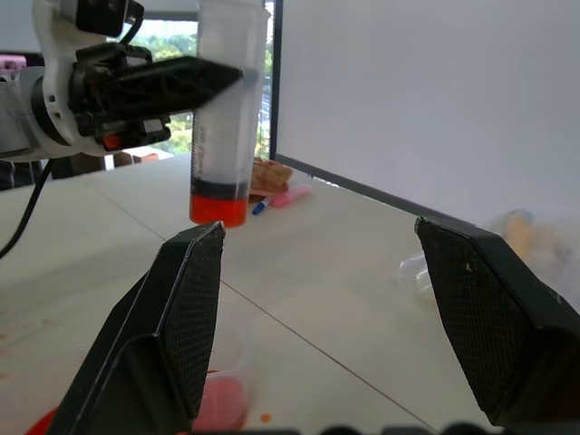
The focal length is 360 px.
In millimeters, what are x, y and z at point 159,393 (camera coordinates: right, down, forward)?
(-23, 32, 64)

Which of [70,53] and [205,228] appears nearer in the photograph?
[205,228]

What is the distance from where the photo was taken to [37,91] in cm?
23.0

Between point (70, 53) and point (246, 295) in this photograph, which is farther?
point (246, 295)

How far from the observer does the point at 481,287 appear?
70 millimetres

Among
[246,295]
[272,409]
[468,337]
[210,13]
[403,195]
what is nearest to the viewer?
[468,337]

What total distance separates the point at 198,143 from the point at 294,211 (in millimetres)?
480

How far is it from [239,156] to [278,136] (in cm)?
74.2

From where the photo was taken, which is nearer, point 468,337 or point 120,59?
point 468,337

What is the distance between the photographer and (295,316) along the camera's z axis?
1.370ft

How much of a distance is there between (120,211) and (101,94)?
0.48 meters

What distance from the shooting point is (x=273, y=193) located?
0.70 metres

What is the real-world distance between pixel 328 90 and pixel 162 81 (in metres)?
0.68

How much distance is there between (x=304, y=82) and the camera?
2.799 feet

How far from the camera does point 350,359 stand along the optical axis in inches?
14.29

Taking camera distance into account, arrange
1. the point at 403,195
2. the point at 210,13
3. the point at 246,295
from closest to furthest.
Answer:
1. the point at 210,13
2. the point at 246,295
3. the point at 403,195

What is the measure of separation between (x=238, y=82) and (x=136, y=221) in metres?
0.47

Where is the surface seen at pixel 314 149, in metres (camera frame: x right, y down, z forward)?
(0.071, -0.166, 0.882)

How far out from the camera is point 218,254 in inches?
3.80

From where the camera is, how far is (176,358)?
6.3 cm

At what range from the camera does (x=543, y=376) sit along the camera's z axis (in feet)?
0.20

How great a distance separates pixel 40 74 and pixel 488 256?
28.4 centimetres

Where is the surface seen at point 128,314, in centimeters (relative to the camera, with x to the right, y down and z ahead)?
(-2.8, 1.7, 6.2)
